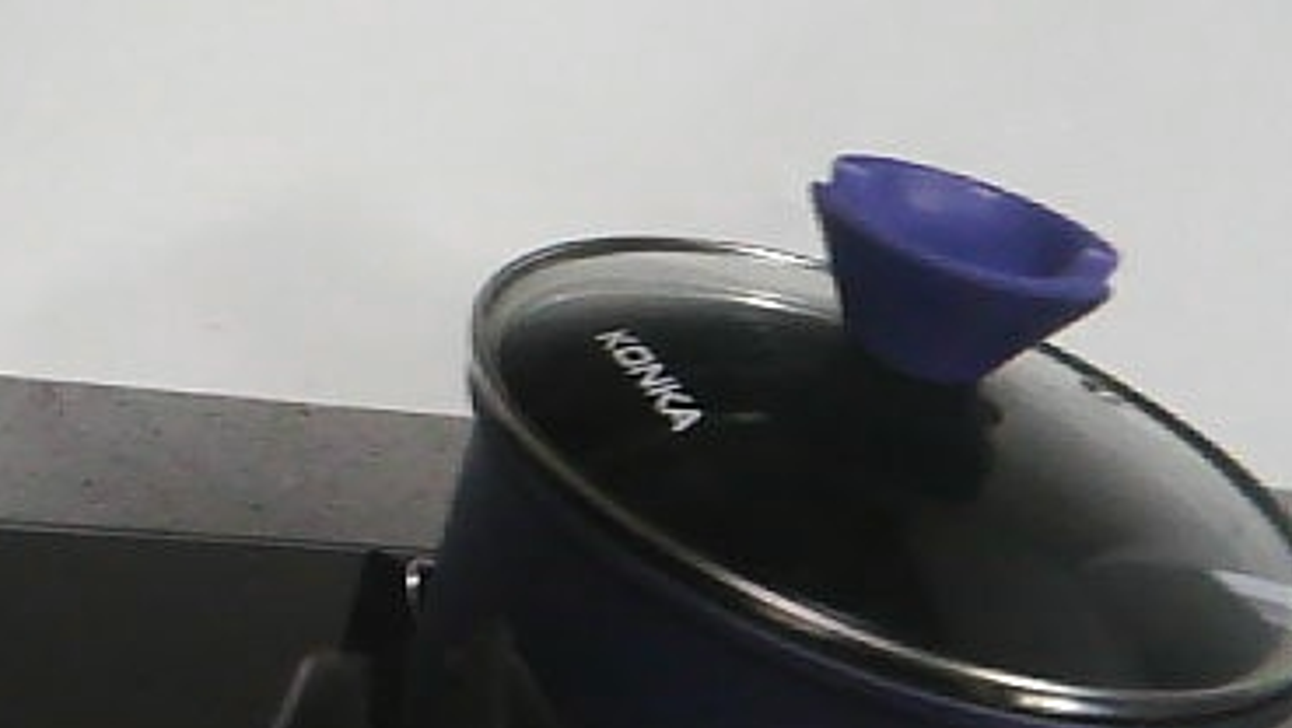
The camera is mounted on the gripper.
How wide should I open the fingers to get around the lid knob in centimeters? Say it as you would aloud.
Four centimetres.
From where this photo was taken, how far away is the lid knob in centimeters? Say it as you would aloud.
Twenty-nine centimetres.
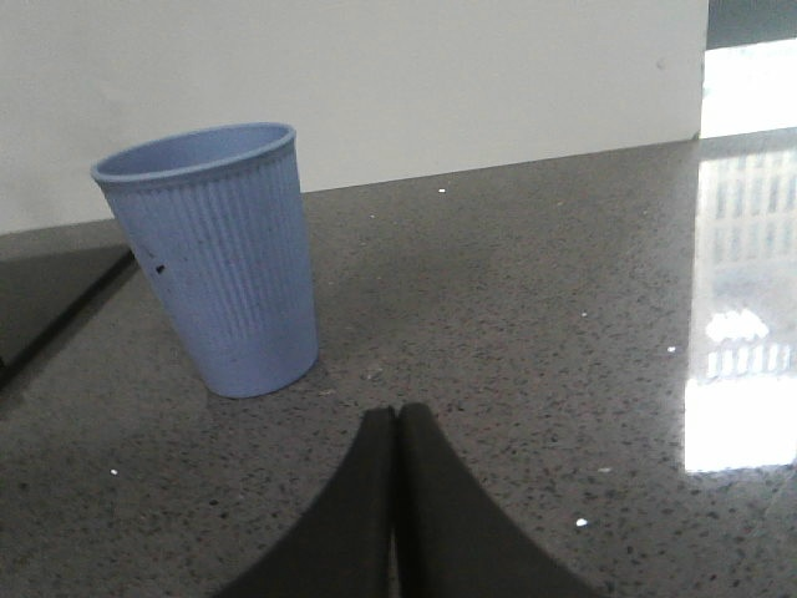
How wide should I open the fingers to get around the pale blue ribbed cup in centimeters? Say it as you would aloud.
Seven centimetres.
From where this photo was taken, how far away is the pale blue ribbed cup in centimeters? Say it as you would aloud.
Twenty-three centimetres.
